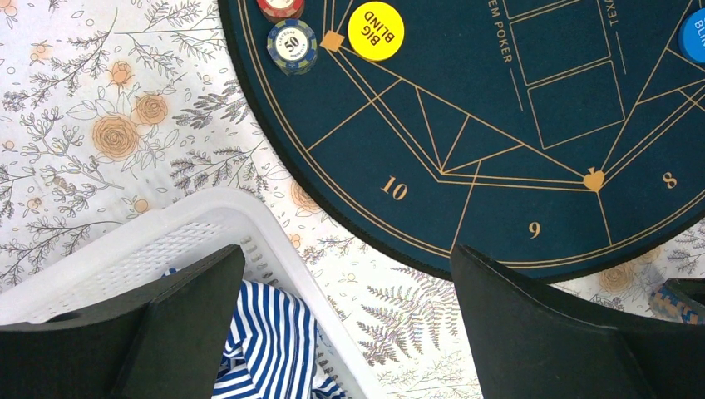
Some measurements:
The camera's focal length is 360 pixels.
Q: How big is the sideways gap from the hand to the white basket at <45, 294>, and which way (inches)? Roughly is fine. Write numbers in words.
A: left eight inches
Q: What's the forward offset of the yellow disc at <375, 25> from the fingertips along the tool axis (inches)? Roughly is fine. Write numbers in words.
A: ten inches
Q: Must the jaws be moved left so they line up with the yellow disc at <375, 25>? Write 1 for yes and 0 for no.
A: 0
